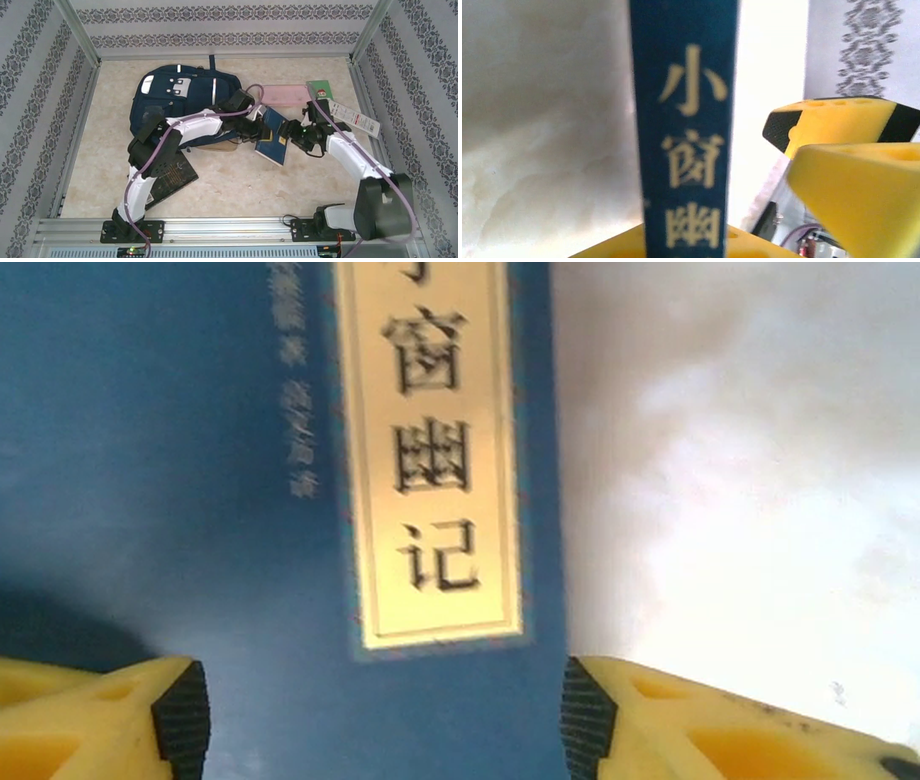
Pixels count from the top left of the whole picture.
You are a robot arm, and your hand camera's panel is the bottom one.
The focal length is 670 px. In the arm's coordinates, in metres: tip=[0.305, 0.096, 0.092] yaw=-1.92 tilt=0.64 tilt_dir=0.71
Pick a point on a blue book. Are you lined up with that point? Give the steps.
Blue book: pixel (178, 447)
Going straight down, the gripper lands at: (480, 610)
Gap right in the image ≈ -0.041 m
Gap up in the image ≈ 0.030 m
Image right, in the arm's axes = (cos(yaw), sin(yaw)) = (cos(-1.92), sin(-1.92)) = (-0.342, -0.940)
Image up, in the arm's axes = (-sin(yaw), cos(yaw)) = (0.940, -0.342)
Move = gap right × image right + gap up × image up = -0.041 × (-0.342, -0.940) + 0.030 × (0.940, -0.342) = (0.042, 0.028) m
New position = tip + move = (0.305, 0.096) + (0.042, 0.028) = (0.347, 0.124) m
Distance to move = √(0.042² + 0.028²) = 0.050 m
Lined up (within 0.02 m)? 0.050 ≥ 0.02, so no
